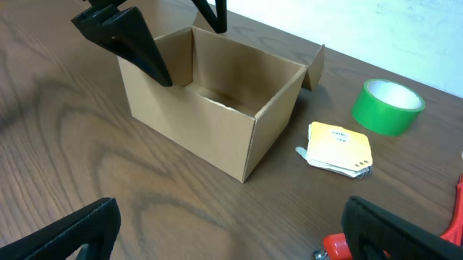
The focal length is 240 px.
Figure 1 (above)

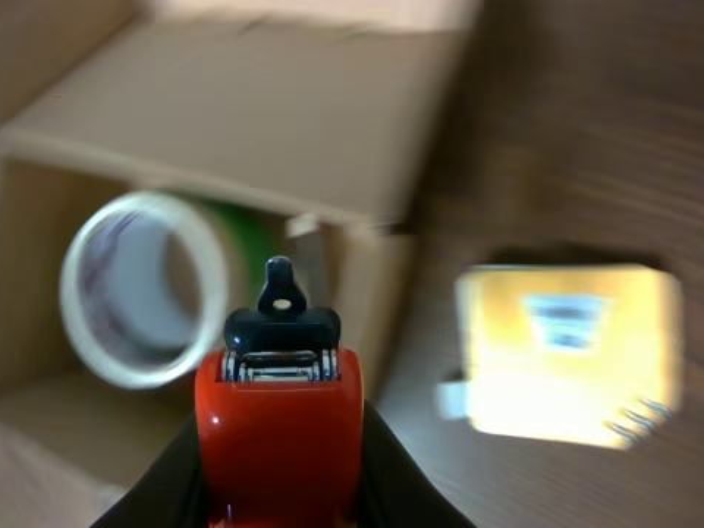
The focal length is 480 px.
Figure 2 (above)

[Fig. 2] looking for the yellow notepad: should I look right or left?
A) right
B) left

A

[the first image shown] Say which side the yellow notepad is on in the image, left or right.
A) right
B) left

A

